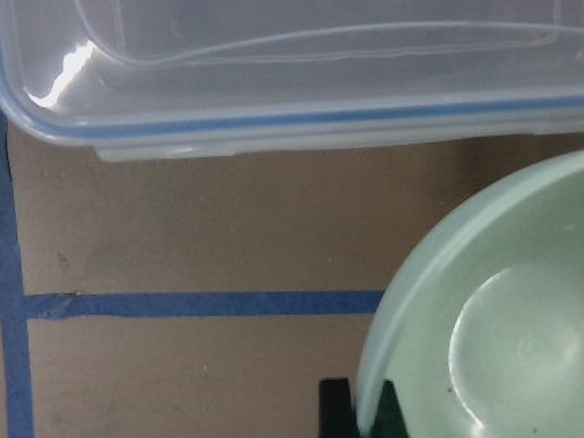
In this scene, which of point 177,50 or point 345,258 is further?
point 345,258

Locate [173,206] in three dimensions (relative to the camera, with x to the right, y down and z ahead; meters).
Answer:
(-0.045, -0.005, 0.242)

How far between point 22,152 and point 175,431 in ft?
0.42

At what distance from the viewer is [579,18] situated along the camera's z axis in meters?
0.23

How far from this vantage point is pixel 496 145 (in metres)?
0.24

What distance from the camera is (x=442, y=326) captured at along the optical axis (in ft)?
0.61

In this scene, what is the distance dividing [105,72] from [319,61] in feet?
0.26

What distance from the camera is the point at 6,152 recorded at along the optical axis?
0.23 m

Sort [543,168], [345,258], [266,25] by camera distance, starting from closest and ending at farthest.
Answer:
1. [543,168]
2. [266,25]
3. [345,258]

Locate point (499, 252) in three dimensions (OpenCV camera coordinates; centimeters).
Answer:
(5.9, 1.0, 17.9)

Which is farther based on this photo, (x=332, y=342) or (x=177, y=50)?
(x=332, y=342)

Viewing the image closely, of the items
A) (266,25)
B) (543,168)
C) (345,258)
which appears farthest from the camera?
(345,258)

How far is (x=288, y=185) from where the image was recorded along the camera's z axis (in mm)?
242

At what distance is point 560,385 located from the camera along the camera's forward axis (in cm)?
19.0

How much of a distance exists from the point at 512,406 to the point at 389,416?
0.07 m

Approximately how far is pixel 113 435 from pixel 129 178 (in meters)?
0.11

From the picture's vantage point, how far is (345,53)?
22.9 cm

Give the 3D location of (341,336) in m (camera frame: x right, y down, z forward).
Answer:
(0.020, 0.048, 0.258)

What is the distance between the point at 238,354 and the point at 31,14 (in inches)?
5.89

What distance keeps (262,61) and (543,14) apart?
0.10m

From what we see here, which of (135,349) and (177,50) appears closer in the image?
(177,50)

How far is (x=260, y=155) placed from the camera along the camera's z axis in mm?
239

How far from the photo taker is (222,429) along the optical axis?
0.873 ft
